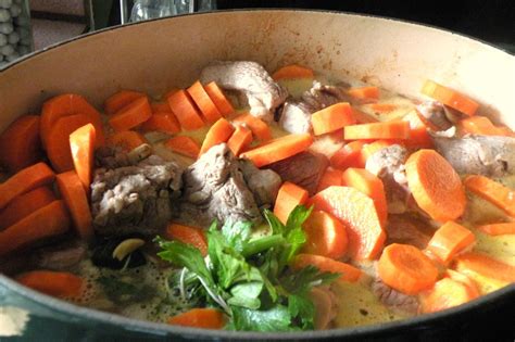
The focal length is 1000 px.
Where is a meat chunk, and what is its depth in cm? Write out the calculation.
Position in the image: (135, 197)
Opposite edges: (92, 216), (181, 174)
Apparent size = √((181 - 92)² + (216 - 174)²) = 98 px
Physical size ≈ 4.7 cm
Depth = focal length · physical size / apparent size = 1000 · 4.7 / 98 = 48.0 cm
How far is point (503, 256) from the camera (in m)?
0.488
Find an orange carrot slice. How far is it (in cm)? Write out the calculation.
Position in the image: (354, 219)
Opposite edges: (329, 187), (379, 252)
Apparent size = √((379 - 329)² + (252 - 187)²) = 82 px
Physical size ≈ 4.0 cm
Depth = focal length · physical size / apparent size = 1000 · 4.0 / 82 = 48.8 cm
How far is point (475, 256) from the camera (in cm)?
48.2
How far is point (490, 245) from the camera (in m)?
0.495
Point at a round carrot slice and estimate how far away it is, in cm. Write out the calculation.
Position in the image: (436, 186)
Opposite edges: (415, 152), (455, 218)
Apparent size = √((455 - 415)² + (218 - 152)²) = 77 px
Physical size ≈ 3.9 cm
Depth = focal length · physical size / apparent size = 1000 · 3.9 / 77 = 50.6 cm
